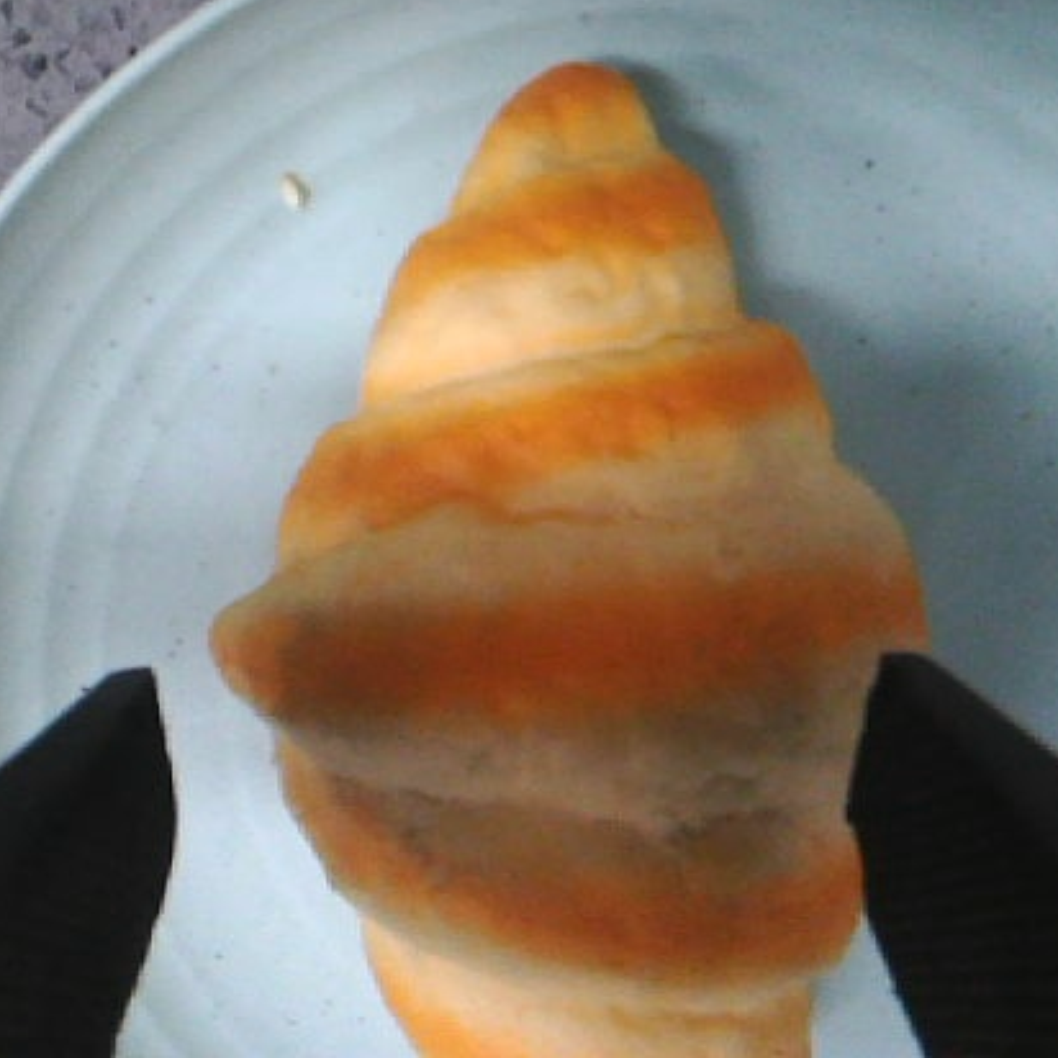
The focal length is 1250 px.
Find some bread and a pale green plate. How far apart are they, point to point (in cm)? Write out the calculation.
Bread: pixel (576, 615), depth ≈ 12.9 cm
Pale green plate: pixel (1049, 260), depth ≈ 17.5 cm
Gap across the image ≈ 7.9 cm
Depth gap = 17.5 - 12.9 = 4.6 cm
Distance = √(gap across the image² + depth gap²) = √(7.9² + 4.6²) = 9.1 cm
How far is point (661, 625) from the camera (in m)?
0.13
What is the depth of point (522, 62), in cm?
16.8
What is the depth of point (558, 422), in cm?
13.7
